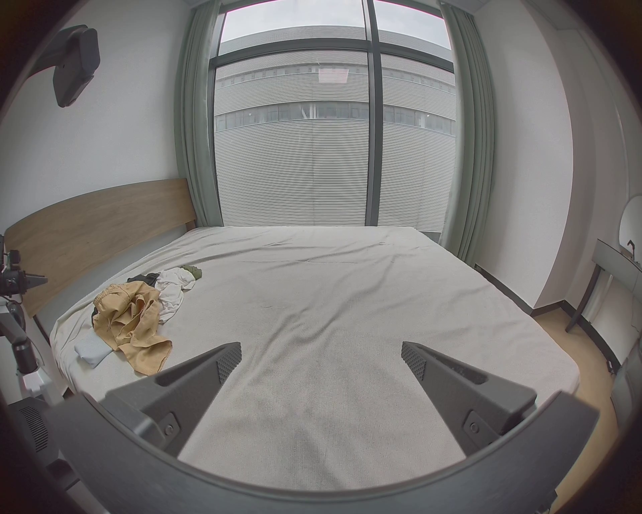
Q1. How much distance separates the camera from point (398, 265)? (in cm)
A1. Approx. 74.4 cm

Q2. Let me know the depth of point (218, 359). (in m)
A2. Approx. 0.065 m

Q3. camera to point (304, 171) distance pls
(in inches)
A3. Approx. 53.7 in

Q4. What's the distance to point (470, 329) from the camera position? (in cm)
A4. Approx. 37.7 cm

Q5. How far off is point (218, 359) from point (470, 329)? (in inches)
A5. Approx. 23.2 in

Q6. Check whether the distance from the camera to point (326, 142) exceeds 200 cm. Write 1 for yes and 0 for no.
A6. 0

